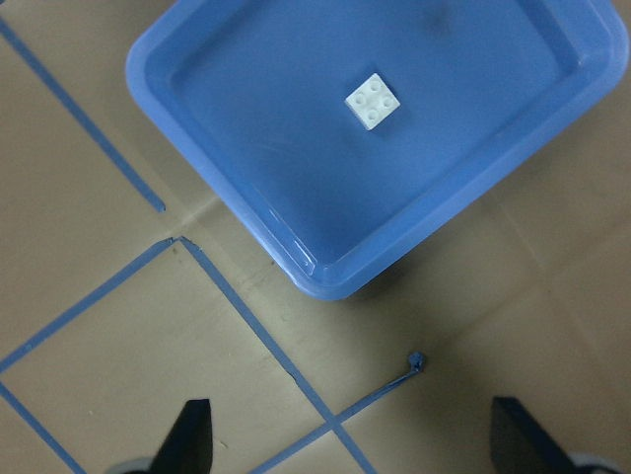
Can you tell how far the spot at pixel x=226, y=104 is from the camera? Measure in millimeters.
394 mm
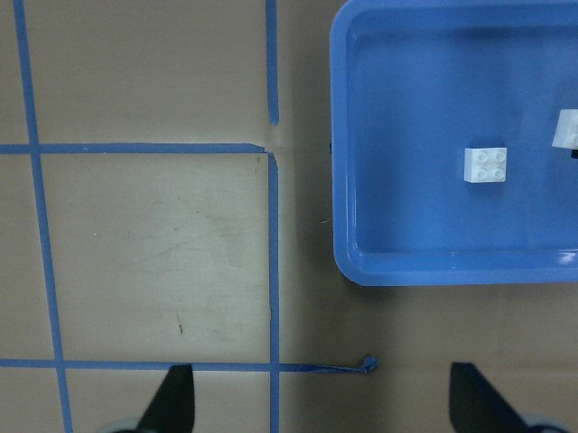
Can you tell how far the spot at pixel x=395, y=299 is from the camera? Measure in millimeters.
444 mm
